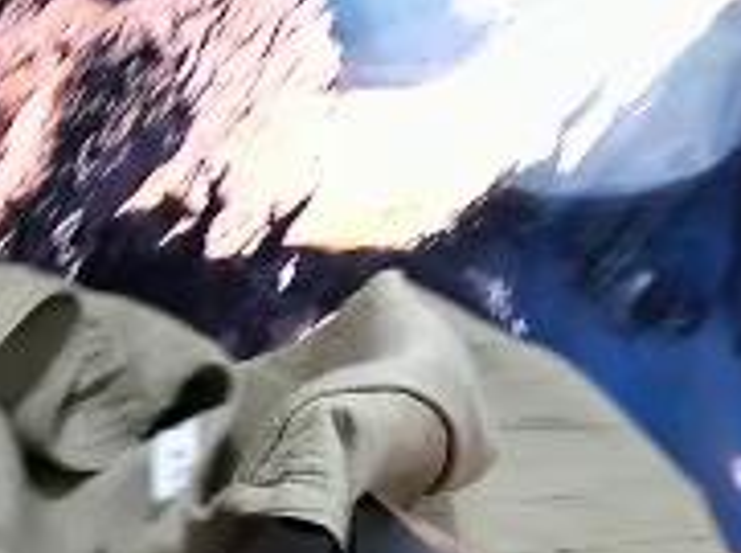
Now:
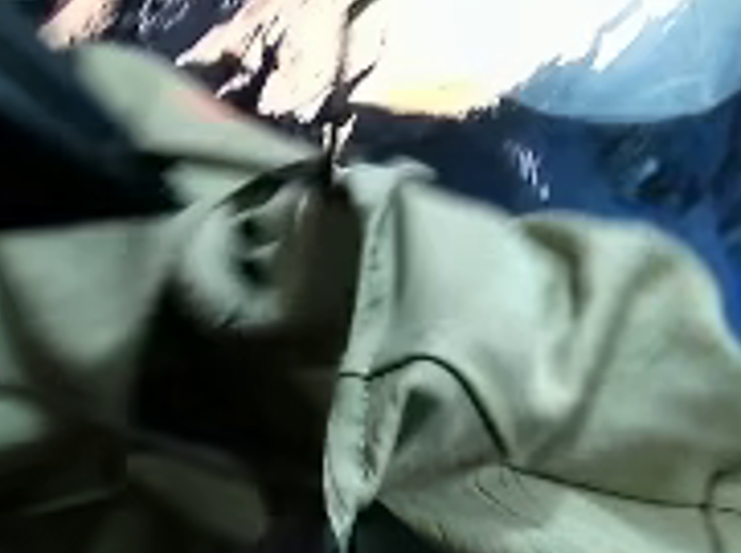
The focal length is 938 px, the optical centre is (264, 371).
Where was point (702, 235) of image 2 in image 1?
[713, 363]
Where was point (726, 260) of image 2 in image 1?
out of view
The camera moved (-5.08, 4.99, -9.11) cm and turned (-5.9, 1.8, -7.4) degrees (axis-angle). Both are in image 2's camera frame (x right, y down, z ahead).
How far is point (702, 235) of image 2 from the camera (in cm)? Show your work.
Same point in image 1: (713, 363)
Lens distortion: small
Without the rotation = (713, 363) rotated by (5.9, -1.8, 7.4) degrees = (682, 323)
Disparity in y = 323 - 235 = 88 px
Pixels from centre = 323 - 371 = -48 px
Depth = (focal length · move down - pixels from centre · move ahead) / disparity = (938 · 4.99 - (-48) · (-9.11)) / 88 = (4680.62 - 437.28) / 88 = 4243.34 / 88 = 48.2 cm
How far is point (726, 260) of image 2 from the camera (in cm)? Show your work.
Same point in image 1: out of view, so can't triangulate
Estimated depth ≈ 48.6 cm
